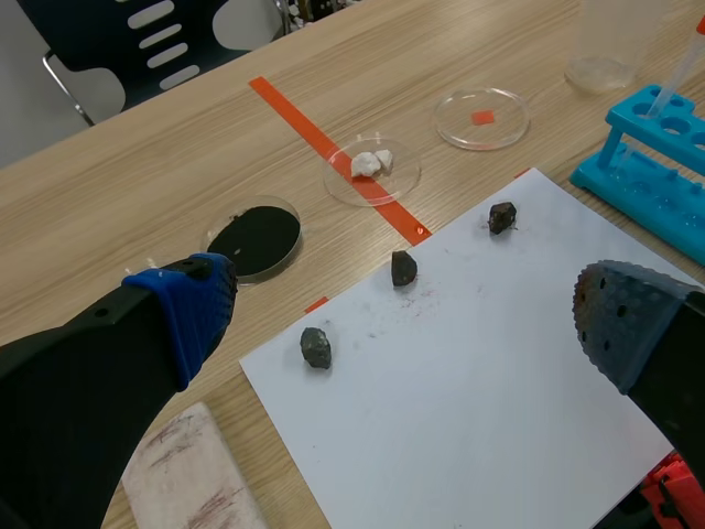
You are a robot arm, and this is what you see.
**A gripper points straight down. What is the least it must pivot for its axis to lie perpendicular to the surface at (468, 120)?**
~1 degree

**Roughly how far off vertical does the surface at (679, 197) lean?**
~88 degrees

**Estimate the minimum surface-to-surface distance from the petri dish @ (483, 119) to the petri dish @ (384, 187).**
~0.037 metres

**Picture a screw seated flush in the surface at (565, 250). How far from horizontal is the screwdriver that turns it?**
~89 degrees

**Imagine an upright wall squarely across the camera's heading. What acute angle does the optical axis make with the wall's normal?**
~54 degrees

